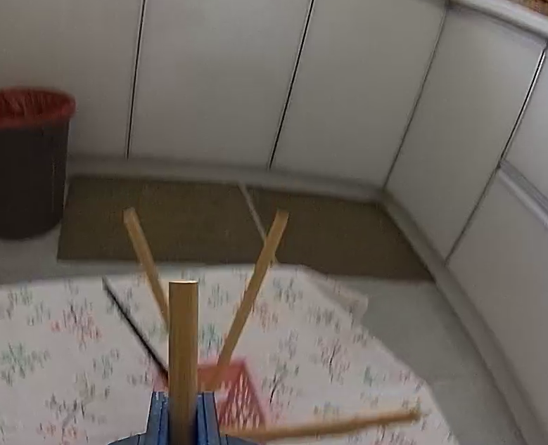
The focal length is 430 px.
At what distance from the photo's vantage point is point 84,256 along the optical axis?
87.3cm

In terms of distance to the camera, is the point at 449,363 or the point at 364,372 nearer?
the point at 364,372

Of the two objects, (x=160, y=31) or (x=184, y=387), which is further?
(x=160, y=31)

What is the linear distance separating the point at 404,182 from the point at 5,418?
1231 mm

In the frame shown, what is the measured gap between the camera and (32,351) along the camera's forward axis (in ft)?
1.194

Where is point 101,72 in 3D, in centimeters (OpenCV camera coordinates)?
(-39.8, -38.4, 96.3)

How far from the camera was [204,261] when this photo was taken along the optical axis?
97.0 cm

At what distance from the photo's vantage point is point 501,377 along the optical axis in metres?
0.896

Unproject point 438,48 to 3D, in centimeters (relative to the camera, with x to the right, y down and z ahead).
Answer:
(49.9, -52.3, 114.7)

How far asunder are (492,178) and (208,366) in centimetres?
90.8

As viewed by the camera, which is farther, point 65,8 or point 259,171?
point 259,171

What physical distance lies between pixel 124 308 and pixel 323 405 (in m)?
0.236

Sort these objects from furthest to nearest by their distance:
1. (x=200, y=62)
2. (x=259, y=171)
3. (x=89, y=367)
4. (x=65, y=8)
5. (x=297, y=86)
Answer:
(x=259, y=171)
(x=297, y=86)
(x=200, y=62)
(x=65, y=8)
(x=89, y=367)

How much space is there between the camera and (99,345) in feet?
1.293

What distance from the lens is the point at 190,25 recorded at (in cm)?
96.3

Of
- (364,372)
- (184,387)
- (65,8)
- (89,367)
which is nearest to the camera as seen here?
(184,387)

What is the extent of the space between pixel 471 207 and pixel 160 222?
30.86 inches

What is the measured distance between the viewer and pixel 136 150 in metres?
1.118

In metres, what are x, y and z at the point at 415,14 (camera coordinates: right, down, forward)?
(0.416, -0.591, 1.079)

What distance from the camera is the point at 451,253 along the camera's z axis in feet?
3.577

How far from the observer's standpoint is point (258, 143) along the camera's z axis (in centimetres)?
121.1

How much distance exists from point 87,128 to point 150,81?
206mm

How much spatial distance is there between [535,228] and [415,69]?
0.581m
